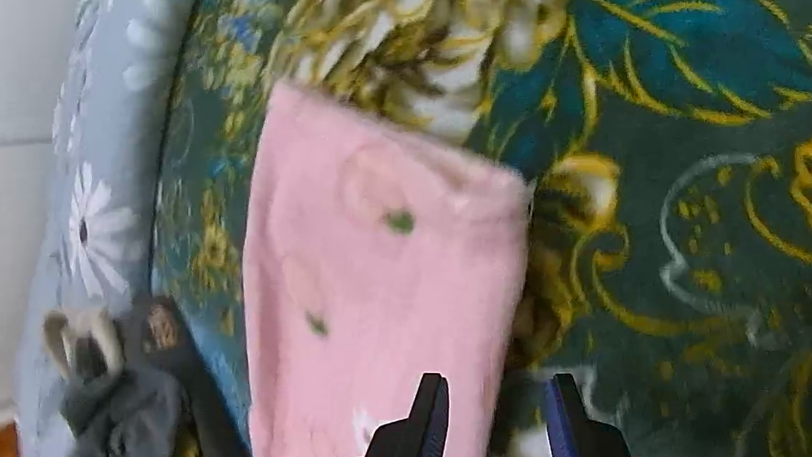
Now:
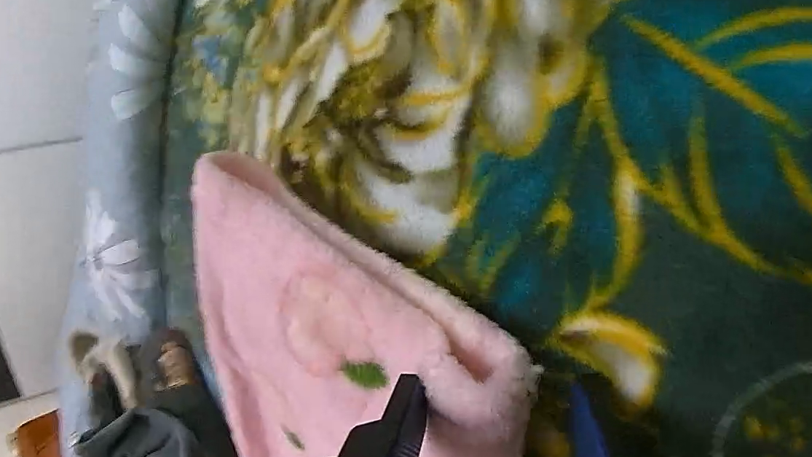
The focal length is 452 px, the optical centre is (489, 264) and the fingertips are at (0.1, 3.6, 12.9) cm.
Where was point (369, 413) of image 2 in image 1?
[406, 260]
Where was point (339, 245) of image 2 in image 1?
[390, 129]
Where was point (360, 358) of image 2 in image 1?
[399, 208]
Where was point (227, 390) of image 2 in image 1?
[249, 295]
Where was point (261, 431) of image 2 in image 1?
[278, 332]
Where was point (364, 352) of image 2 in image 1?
[402, 202]
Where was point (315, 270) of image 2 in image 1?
[372, 144]
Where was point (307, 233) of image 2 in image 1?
[367, 121]
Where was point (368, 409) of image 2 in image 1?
[403, 252]
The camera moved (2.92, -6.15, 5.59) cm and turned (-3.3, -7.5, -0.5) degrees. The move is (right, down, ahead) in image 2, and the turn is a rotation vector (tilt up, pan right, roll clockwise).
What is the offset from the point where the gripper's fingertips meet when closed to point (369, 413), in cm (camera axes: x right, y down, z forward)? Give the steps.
Same point in image 1: (406, 260)
Lens distortion: small
With the camera's turn undone = (406, 260) rotated by (3.3, 7.5, 0.5) degrees = (466, 234)
Parallax in y = 234 - 413 = -179 px
Pixels from centre = 234 - 264 = -30 px
Depth = (focal length · move down - pixels from centre · move ahead) / parallax = (452 · (-6.15) - (-30) · 5.59) / (-179) = (-2779.8 - (-167.7)) / (-179) = -2612.1 / (-179) = 14.6 cm
Right of the camera ≈ -4.1 cm
Down from the camera ≈ 5.2 cm
Offset = (right, down, depth) - fingertips = (-4.1, 5.2, 14.6) - (0.1, 3.6, 12.9) = (-4.2, 1.6, 1.7) cm
Between the fingers? no
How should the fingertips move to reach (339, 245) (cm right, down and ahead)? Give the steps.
Same point in image 1: (390, 129)
Lens distortion: small
With the camera's turn undone = (390, 129) rotated by (3.3, 7.5, 0.5) degrees = (451, 102)
Parallax in y = 102 - 245 = -143 px
Pixels from centre = 102 - 264 = -162 px
Depth = (focal length · move down - pixels from centre · move ahead) / parallax = (452 · (-6.15) - (-162) · 5.59) / (-143) = (-2779.8 - (-905.58)) / (-143) = -1874.22 / (-143) = 13.1 cm
Right of the camera ≈ -4.5 cm
Down from the camera ≈ -0.6 cm
Offset = (right, down, depth) - fingertips = (-4.5, -0.6, 13.1) - (0.1, 3.6, 12.9) = (-4.6, -4.2, 0.2) cm
Between the fingers? no
